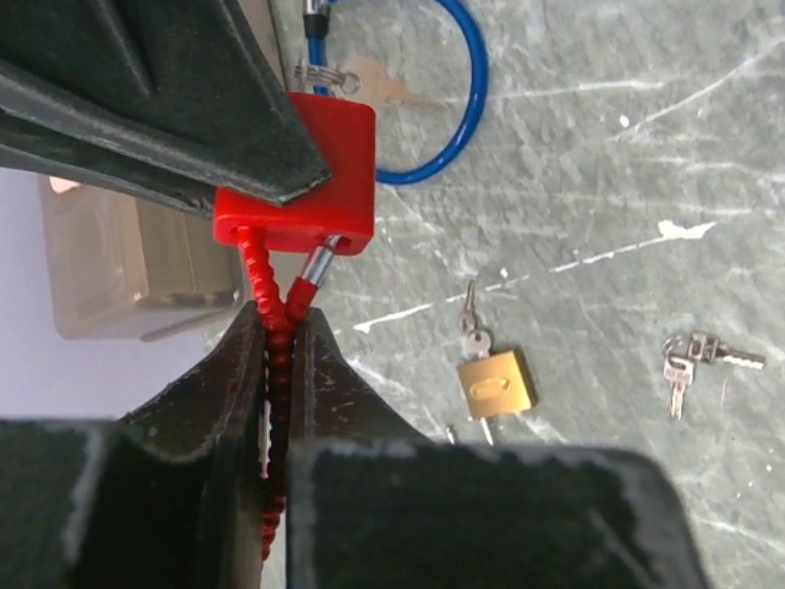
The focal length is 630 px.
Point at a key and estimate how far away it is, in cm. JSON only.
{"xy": [676, 365], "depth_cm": 40.5}
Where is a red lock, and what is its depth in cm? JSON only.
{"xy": [332, 212], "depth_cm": 13.0}
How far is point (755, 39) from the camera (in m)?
0.371
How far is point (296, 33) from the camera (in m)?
0.672
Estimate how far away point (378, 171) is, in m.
0.579
